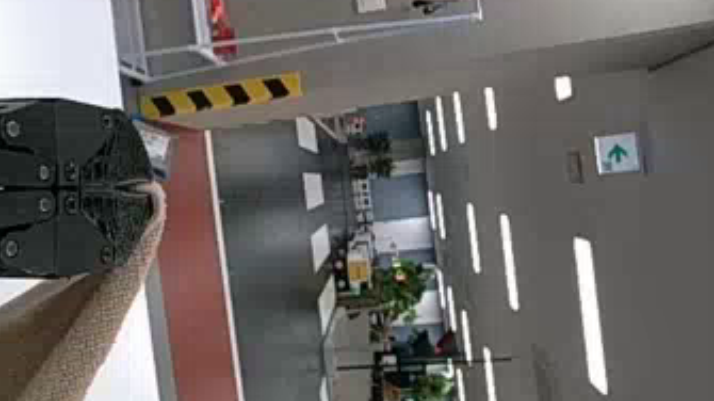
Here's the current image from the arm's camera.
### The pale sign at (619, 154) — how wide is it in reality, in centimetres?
The breadth of the pale sign at (619, 154) is about 22.9 centimetres.

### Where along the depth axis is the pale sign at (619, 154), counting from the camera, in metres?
Measured from the camera, the pale sign at (619, 154) is 2.734 metres away.

